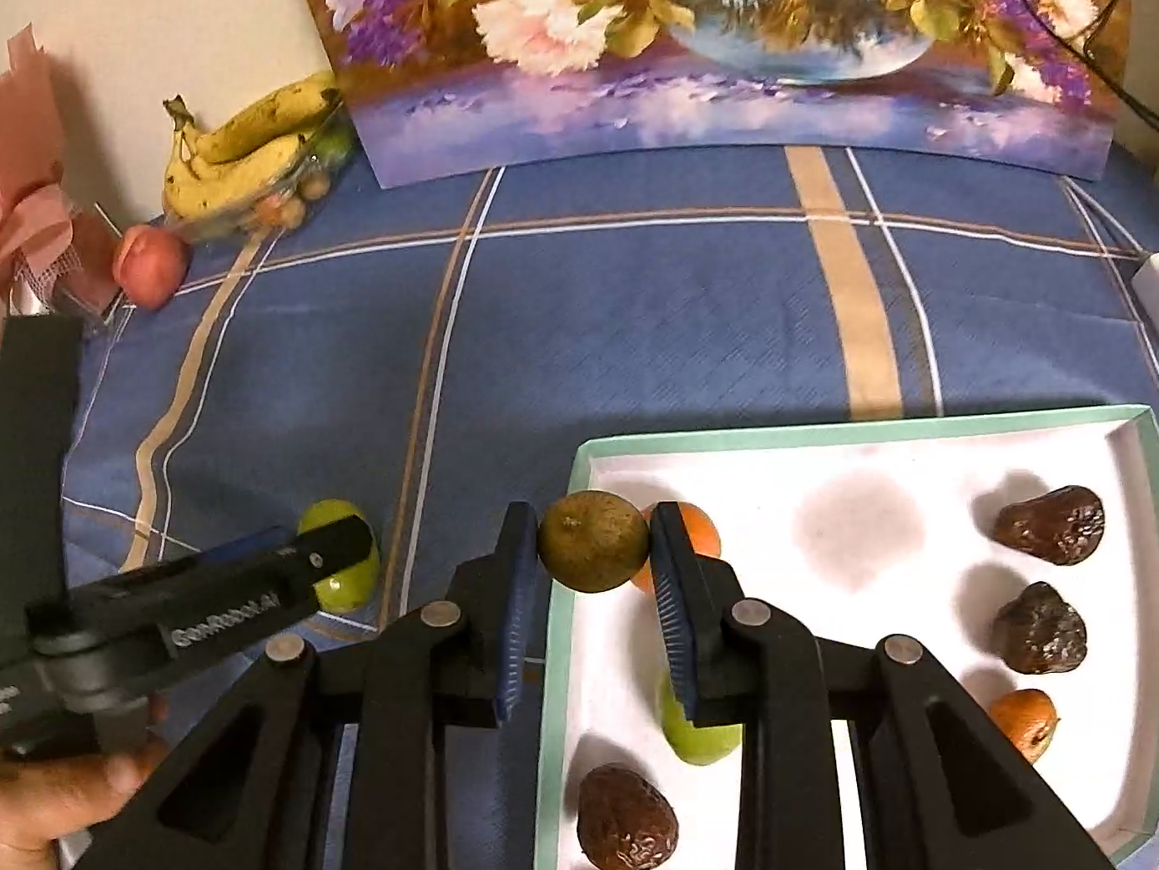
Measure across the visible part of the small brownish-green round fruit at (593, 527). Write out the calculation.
Actual size ≈ 2.4 cm
Edges: (593, 490), (593, 592)
Size in the image = 592 − 490 = 102 px
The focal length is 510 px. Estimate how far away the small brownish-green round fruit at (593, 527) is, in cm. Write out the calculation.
Distance from the camera = focal length × actual size / size in the image = 510 × 2.4 / 102 = 12.0 cm
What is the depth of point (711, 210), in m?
0.266
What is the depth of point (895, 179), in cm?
25.8
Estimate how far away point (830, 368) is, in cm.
20.5
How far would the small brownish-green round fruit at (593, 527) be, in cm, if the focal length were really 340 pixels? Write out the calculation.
Distance from the camera = focal length × actual size / size in the image = 340 × 2.4 / 102 = 8.0 cm
